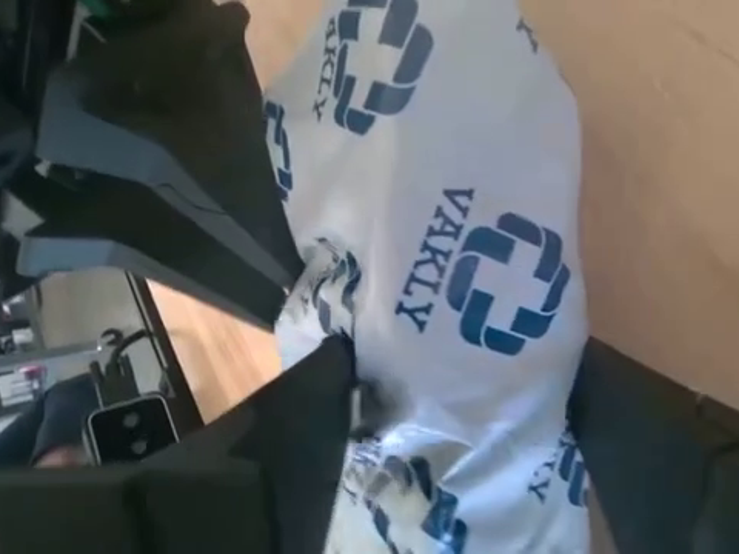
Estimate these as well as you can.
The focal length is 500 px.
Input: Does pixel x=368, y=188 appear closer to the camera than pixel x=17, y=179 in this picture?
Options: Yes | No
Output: Yes
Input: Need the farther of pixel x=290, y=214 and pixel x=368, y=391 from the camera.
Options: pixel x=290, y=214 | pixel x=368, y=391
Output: pixel x=290, y=214
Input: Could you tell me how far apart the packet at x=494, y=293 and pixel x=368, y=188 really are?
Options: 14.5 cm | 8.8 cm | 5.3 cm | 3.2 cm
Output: 3.2 cm
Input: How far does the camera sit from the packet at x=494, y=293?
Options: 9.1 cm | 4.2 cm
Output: 9.1 cm
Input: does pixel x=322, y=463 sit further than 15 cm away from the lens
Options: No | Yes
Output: No
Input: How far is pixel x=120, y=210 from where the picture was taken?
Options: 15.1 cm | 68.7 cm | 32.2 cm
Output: 15.1 cm
